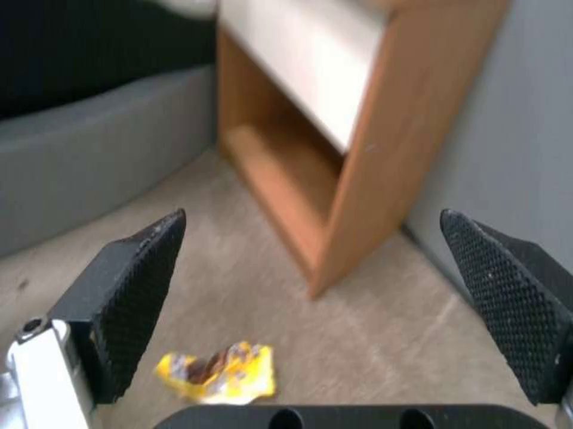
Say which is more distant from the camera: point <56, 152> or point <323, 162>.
point <323, 162>
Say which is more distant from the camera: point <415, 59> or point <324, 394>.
point <324, 394>
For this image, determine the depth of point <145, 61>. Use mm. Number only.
559
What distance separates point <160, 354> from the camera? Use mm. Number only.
494
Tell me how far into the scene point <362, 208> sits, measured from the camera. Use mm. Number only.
507
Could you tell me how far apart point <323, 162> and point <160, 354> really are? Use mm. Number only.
478
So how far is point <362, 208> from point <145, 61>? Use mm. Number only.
459
